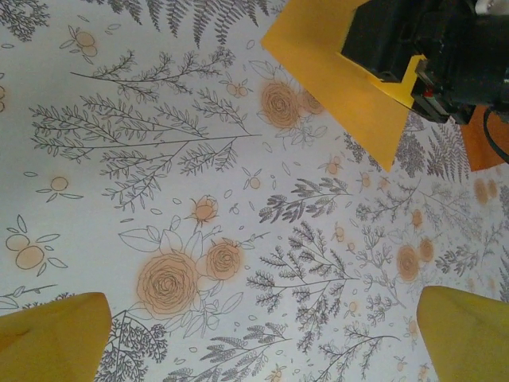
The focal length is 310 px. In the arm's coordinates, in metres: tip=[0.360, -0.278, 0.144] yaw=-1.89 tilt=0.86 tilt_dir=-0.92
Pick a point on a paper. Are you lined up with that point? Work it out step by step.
Paper: pixel (334, 79)
Where the gripper would land, going straight down: (155, 283)
Offset right in the image ≈ 0.167 m
Offset up in the image ≈ 0.193 m
Image right, in the arm's axes = (cos(yaw), sin(yaw)) = (cos(-1.89), sin(-1.89)) = (-0.314, -0.949)
Image up, in the arm's axes = (-sin(yaw), cos(yaw)) = (0.949, -0.314)
Move = offset right × image right + offset up × image up = 0.167 × (-0.314, -0.949) + 0.193 × (0.949, -0.314) = (0.131, -0.219) m
New position = tip + move = (0.360, -0.278) + (0.131, -0.219) = (0.491, -0.497) m
Distance to move = √(0.131² + (-0.219)²) = 0.255 m
Lined up (within 0.02 m)? 0.255 ≥ 0.02, so no
